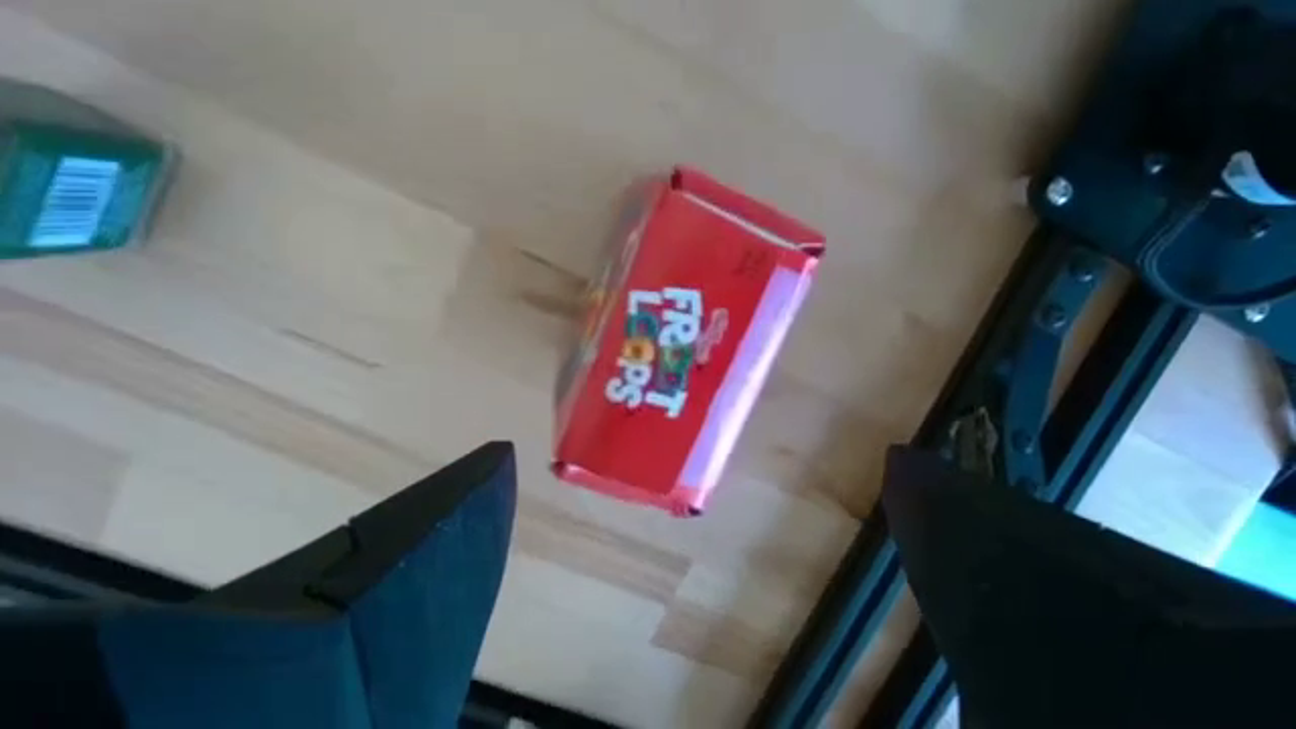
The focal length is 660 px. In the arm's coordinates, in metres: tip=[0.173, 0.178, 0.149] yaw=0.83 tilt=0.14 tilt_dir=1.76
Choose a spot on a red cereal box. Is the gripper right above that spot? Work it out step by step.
Red cereal box: at (685, 339)
Going straight down, the gripper lands at: (676, 399)
Gap right in the picture ≈ 0.002 m
Gap up in the picture ≈ 0.014 m
Picture right, in the arm's axes = (cos(yaw), sin(yaw)) = (cos(0.83), sin(0.83)) = (0.675, 0.738)
Picture up, in the arm's axes = (-sin(yaw), cos(yaw)) = (-0.738, 0.675)
Move = gap right × picture right + gap up × picture up = 0.002 × (0.675, 0.738) + 0.014 × (-0.738, 0.675) = (-0.009, 0.011) m
New position = tip + move = (0.173, 0.178) + (-0.009, 0.011) = (0.164, 0.189) m
Distance to move = √((-0.009)² + 0.011²) = 0.014 m
Lined up (within 0.02 m)? 0.014 < 0.02, so yes
